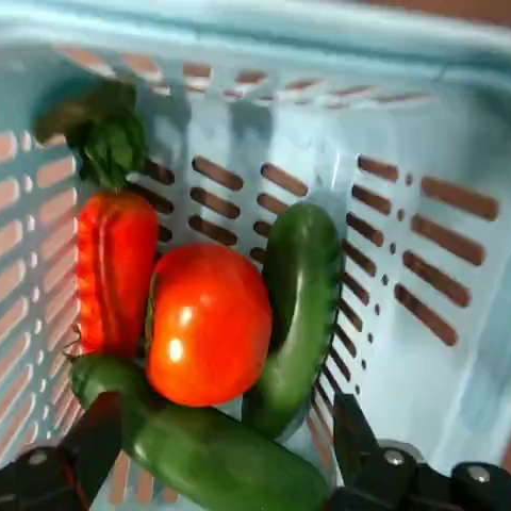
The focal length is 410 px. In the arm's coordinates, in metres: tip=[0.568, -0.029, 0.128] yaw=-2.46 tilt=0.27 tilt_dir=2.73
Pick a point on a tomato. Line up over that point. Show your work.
Tomato: at (212, 314)
Spot straight below the gripper: (222, 333)
Error right in the picture: about -0.004 m
Error up in the picture: about 0.010 m
Picture right, in the arm's axes = (cos(yaw), sin(yaw)) = (cos(-2.46), sin(-2.46)) = (-0.777, -0.630)
Picture up, in the arm's axes = (-sin(yaw), cos(yaw)) = (0.630, -0.777)
Move = error right * picture right + error up * picture up = -0.004 * (-0.777, -0.630) + 0.010 * (0.630, -0.777) = (0.009, -0.005) m
Goal = tip + move = (0.568, -0.029) + (0.009, -0.005) = (0.577, -0.034) m
Distance to move = sqrt(0.009^2 + (-0.005)^2) = 0.010 m
Lined up before the move (within 0.02 m)? 0.010 < 0.02, so yes
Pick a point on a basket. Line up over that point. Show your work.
Basket: at (437, 133)
Spot straight below the gripper: (222, 333)
Error right in the picture: about 0.085 m
Error up in the picture: about 0.094 m
Picture right, in the arm's axes = (cos(yaw), sin(yaw)) = (cos(-2.46), sin(-2.46)) = (-0.777, -0.630)
Picture up, in the arm's axes = (-sin(yaw), cos(yaw)) = (0.630, -0.777)
Move = error right * picture right + error up * picture up = 0.085 * (-0.777, -0.630) + 0.094 * (0.630, -0.777) = (-0.007, -0.127) m
Goal = tip + move = (0.568, -0.029) + (-0.007, -0.127) = (0.561, -0.156) m
Distance to move = sqrt((-0.007)^2 + (-0.127)^2) = 0.127 m
Lined up before the move (within 0.02 m)? 0.127 >= 0.02, so no
